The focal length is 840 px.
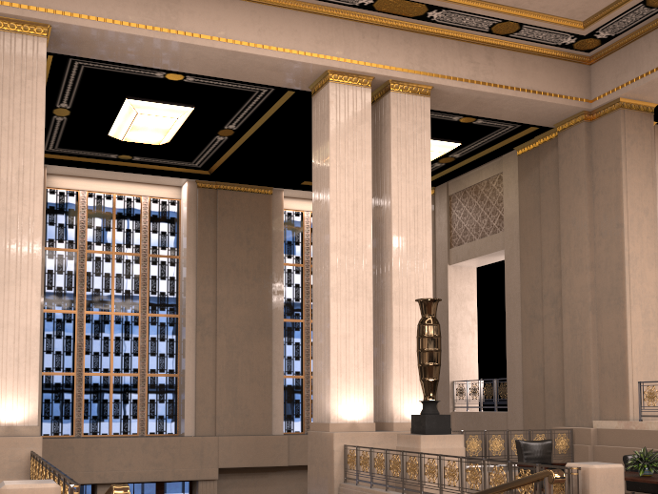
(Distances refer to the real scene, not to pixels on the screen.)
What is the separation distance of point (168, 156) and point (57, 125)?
8.52ft

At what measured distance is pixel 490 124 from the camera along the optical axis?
1590 cm

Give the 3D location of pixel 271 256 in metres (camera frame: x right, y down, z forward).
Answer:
(-1.31, 0.22, 19.30)

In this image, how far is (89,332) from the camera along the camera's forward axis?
18.0m

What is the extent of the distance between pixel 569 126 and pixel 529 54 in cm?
160

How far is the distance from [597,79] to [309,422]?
9.88 meters

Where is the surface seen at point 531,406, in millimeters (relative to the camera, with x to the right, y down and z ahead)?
(3802, 2986, 15579)

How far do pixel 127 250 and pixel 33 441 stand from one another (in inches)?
350

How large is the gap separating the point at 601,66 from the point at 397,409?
6.80 meters

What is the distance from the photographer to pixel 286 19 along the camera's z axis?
12.7 meters

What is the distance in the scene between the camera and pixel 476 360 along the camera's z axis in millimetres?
18712

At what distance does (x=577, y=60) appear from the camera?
14726mm

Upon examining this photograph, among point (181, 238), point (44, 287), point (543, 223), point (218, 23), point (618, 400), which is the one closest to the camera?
point (218, 23)

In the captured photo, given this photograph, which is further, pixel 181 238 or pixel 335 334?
pixel 181 238

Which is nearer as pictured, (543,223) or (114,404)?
(543,223)

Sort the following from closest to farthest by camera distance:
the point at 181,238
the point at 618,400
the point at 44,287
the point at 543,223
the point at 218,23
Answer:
the point at 218,23 → the point at 618,400 → the point at 543,223 → the point at 44,287 → the point at 181,238

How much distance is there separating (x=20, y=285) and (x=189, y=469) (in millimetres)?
7918

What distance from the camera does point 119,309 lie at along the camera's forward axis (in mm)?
18348

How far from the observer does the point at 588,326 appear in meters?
14.1

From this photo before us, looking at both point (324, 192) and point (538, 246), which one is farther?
point (538, 246)

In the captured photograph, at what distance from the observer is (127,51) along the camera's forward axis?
12214 millimetres

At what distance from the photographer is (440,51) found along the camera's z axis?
1365cm

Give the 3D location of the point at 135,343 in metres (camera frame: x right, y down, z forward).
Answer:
(-4.28, 2.13, 18.36)
